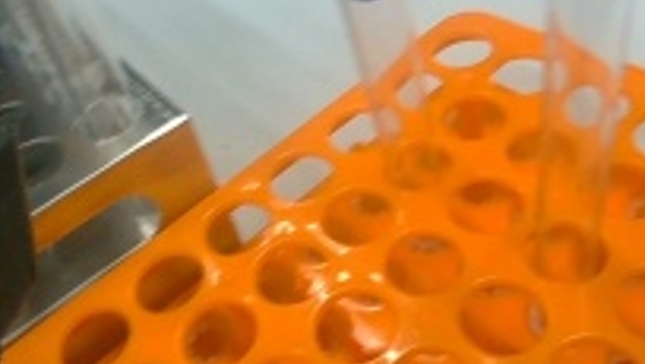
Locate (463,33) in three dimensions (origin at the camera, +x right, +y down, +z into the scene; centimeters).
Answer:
(4.5, -4.8, 22.0)

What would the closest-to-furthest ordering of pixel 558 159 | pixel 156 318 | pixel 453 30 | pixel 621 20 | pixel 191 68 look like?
pixel 621 20 → pixel 558 159 → pixel 156 318 → pixel 453 30 → pixel 191 68

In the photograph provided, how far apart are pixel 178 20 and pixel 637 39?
0.700 feet

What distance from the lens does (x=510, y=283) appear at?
6.05 inches

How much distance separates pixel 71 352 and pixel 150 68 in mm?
183

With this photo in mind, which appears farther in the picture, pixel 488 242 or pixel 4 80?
pixel 4 80

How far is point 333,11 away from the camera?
1.073 feet

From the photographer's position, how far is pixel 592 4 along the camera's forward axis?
4.67 inches

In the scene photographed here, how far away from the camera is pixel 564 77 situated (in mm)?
131

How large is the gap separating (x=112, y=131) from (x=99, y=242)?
0.099ft

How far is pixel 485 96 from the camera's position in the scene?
0.196 m

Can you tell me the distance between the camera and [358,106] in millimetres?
205

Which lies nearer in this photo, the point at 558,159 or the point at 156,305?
the point at 558,159

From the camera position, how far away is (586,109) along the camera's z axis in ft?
0.436

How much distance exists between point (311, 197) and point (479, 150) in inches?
1.81

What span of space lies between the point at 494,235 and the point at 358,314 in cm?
3.7

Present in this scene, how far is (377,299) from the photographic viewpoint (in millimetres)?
159

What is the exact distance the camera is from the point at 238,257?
17.3 centimetres

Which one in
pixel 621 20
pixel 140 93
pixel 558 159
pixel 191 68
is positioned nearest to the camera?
pixel 621 20

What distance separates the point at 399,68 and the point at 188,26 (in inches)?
8.48

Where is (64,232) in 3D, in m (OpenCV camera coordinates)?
(-0.064, 0.012, 0.170)

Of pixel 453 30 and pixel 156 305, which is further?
pixel 453 30

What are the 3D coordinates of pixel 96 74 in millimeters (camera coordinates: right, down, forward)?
(-57, -27, 172)
